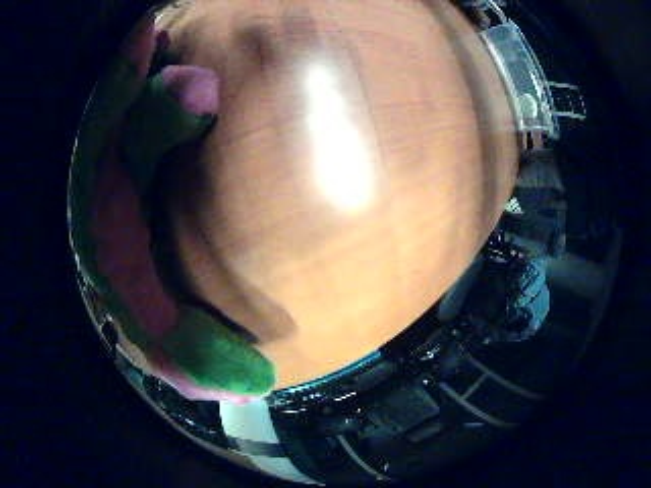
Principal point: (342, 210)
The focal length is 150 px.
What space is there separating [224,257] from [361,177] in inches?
3.42

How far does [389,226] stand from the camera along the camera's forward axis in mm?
102

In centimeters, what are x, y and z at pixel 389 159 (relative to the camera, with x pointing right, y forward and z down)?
(2.8, 9.2, -3.1)

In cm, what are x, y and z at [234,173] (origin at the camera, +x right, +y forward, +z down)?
(-5.2, 6.1, -1.6)

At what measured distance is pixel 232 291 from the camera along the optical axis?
0.223 ft

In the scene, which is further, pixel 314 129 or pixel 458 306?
pixel 458 306

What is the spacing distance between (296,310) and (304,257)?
0.041 metres

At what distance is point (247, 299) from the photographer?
0.072 m

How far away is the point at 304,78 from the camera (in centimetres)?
6.3

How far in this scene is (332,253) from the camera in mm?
88

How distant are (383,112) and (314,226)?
0.081 metres

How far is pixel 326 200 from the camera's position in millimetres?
81

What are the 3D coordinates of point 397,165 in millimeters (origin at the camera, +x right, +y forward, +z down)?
(35, 95, -28)

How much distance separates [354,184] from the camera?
0.086 metres

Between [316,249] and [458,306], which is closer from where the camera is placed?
[316,249]

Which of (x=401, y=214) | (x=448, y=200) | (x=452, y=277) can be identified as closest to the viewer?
(x=401, y=214)

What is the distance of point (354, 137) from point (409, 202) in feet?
0.197

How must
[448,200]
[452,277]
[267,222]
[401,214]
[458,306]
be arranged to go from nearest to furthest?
[267,222]
[401,214]
[448,200]
[452,277]
[458,306]

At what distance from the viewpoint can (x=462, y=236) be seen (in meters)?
0.154

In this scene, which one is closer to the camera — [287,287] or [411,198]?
[287,287]

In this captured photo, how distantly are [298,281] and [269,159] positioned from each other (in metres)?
0.069

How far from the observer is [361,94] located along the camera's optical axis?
7.7 cm

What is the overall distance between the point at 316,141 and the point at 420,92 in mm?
95
